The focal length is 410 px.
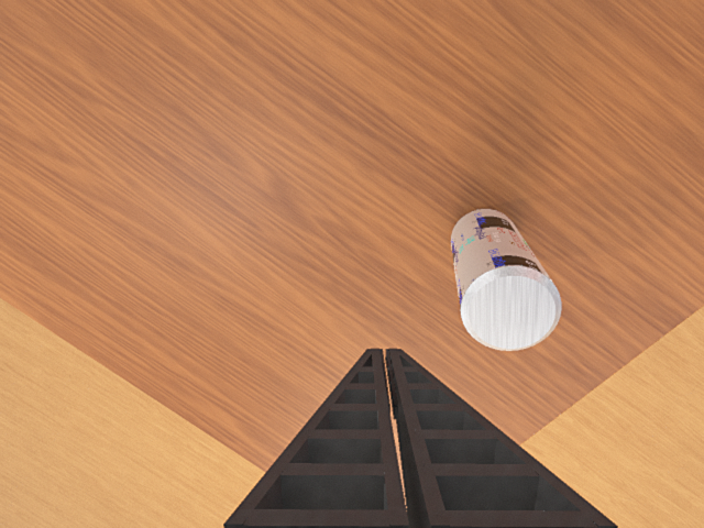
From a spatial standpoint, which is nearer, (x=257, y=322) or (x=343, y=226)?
(x=343, y=226)

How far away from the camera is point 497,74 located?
30.0 cm

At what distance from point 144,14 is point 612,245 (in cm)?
42.0

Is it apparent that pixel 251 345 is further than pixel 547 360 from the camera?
Yes

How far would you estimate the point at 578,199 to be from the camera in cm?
32.2

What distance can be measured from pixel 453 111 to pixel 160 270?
0.317 metres

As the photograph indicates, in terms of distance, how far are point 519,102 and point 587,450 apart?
1565 mm

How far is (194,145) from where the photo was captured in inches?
14.21

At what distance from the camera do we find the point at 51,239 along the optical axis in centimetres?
42.6

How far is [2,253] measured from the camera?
0.445 m

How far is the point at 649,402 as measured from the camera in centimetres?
134.3

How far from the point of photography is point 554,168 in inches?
12.45

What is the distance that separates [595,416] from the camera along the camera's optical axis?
4.586ft

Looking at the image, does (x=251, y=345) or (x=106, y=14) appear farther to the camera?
(x=251, y=345)

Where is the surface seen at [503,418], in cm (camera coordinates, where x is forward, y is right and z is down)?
(40.9, 15.2, 15.5)

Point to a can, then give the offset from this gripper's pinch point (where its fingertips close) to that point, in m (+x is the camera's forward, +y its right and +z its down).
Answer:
(502, 283), offset (0.071, 0.069, -0.022)

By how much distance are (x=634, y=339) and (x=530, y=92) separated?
0.229 meters

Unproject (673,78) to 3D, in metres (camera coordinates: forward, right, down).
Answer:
(0.282, 0.222, -0.128)
